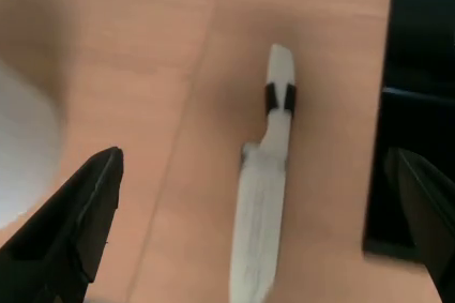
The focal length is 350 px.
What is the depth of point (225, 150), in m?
0.348
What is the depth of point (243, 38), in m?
0.388
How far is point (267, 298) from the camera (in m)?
0.303
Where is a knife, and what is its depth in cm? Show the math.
Location: (264, 155)
Endpoints: (240, 183), (284, 187)
Apparent size = √((284 - 240)² + (187 - 183)²) = 44 px
Real size ≈ 4.0 cm
Distance = focal length · real size / apparent size = 350 · 4.0 / 44 = 31.8 cm
